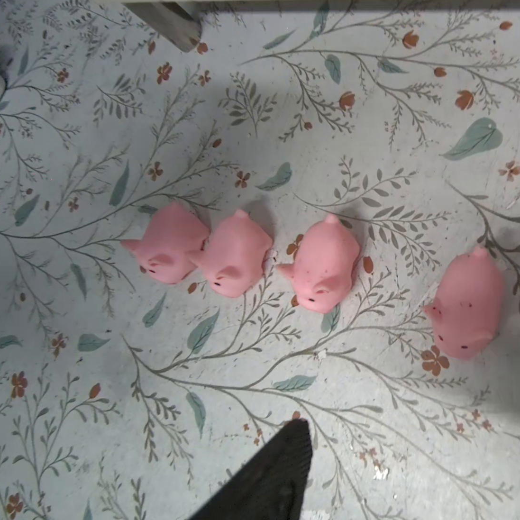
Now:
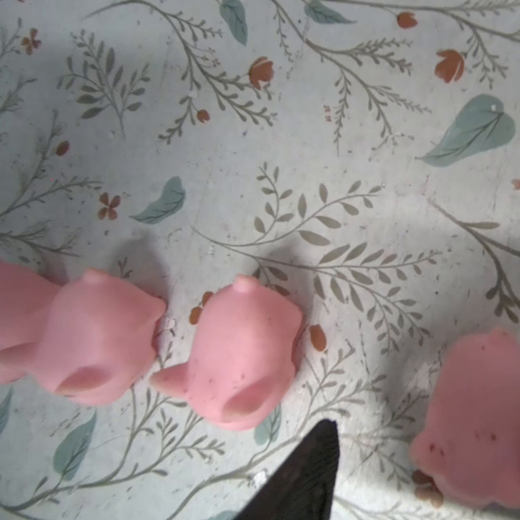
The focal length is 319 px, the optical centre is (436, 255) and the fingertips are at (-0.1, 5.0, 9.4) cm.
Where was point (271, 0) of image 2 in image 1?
[357, 57]
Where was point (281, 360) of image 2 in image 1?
[347, 269]
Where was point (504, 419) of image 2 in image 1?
[478, 295]
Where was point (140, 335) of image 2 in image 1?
[258, 255]
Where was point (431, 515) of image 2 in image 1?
[431, 380]
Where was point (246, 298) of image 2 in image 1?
[332, 226]
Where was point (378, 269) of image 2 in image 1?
[410, 222]
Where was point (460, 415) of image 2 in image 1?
[452, 292]
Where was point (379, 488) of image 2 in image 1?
[399, 362]
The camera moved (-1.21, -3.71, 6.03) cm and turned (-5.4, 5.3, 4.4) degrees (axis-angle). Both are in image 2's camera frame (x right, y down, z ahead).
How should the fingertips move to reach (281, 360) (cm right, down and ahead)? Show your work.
In image 1: (347, 269)
Lens distortion: small
With the camera's turn undone = (347, 269) rotated by (5.4, -5.3, -4.4) degrees = (315, 247)
Parallax in y = 247 - 360 = -113 px
Pixels from centre = 247 - 255 = -8 px
Depth = (focal length × move down - pixels from centre × move ahead) / parallax = (319 × (-3.71) - (-8) × 6.03) / (-113) = (-1183.49 - (-48.24)) / (-113) = -1135.25 / (-113) = 10.0 cm
Right of the camera ≈ -4.8 cm
Down from the camera ≈ 3.1 cm
From the fingertips = (right, down, depth) - fingertips = (-4.8, 3.1, 10.0) - (-0.1, 5.0, 9.4) = (-4.7, -1.9, 0.6) cm
Between the fingers? maybe
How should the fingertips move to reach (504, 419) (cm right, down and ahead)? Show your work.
In image 1: (478, 295)
Lens distortion: small
With the camera's turn undone = (478, 295) rotated by (5.4, -5.3, -4.4) degrees = (450, 262)
Parallax in y = 262 - 419 = -157 px
Pixels from centre = 262 - 255 = 7 px
Depth = (focal length × move down - pixels from centre × move ahead) / parallax = (319 × (-3.71) - 7 × 6.03) / (-157) = (-1183.49 - 42.21) / (-157) = -1225.7 / (-157) = 7.8 cm
Right of the camera ≈ 1.7 cm
Down from the camera ≈ 3.7 cm
From the fingertips = (right, down, depth) - fingertips = (1.7, 3.7, 7.8) - (-0.1, 5.0, 9.4) = (1.8, -1.3, -1.6) cm
Between the fingers? no
